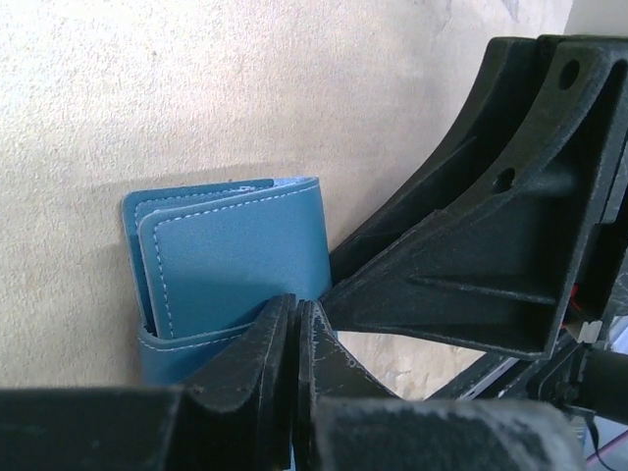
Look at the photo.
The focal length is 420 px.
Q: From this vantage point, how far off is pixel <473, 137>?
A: Roughly 163 millimetres.
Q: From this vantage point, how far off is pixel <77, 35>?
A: Roughly 121 millimetres.
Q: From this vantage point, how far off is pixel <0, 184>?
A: Roughly 112 millimetres.
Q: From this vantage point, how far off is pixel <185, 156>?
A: Roughly 145 millimetres.
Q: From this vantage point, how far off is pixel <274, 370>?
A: Roughly 84 millimetres.
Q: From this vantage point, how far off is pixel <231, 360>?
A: Roughly 88 millimetres.
